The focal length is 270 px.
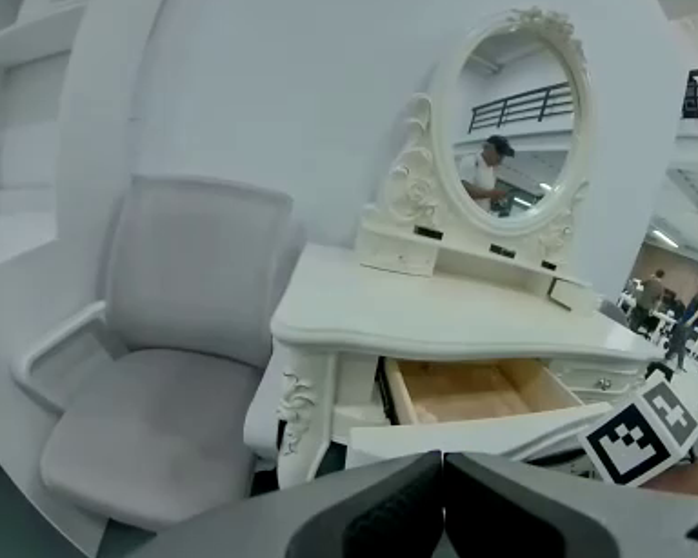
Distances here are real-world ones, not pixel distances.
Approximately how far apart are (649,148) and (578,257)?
600mm

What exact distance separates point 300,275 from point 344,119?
432mm

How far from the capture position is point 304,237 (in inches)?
29.87

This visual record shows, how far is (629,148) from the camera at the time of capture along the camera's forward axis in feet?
2.118

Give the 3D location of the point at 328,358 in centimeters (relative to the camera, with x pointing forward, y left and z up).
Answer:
(37.1, 3.1, -10.7)

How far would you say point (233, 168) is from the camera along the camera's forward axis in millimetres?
705

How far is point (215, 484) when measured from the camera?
17.11 inches

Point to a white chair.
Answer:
(160, 388)

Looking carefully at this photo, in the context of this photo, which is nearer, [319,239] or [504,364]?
[504,364]

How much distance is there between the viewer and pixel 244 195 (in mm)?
683

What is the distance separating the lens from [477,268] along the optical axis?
71.8 centimetres

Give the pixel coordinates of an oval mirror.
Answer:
[522,88]

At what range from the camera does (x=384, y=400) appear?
41.2 cm

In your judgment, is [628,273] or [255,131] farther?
[628,273]

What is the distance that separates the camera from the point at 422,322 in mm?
390

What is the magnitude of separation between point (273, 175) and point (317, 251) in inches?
9.14

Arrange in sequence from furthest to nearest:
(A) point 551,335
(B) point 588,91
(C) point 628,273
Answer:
(C) point 628,273 → (B) point 588,91 → (A) point 551,335

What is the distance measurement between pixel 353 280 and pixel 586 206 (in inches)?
34.00

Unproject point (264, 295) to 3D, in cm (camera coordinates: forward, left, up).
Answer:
(70.8, 21.1, -3.8)
